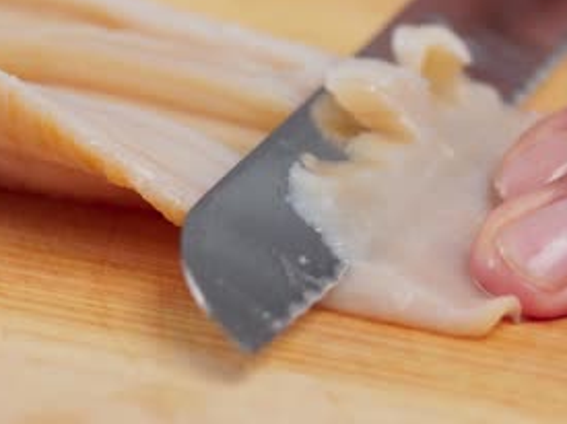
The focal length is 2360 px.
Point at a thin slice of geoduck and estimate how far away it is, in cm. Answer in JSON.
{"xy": [411, 184], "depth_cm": 33.3}
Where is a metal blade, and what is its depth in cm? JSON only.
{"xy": [504, 36], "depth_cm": 39.6}
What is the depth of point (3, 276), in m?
0.322
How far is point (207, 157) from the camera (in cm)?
32.8
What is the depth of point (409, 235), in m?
0.325
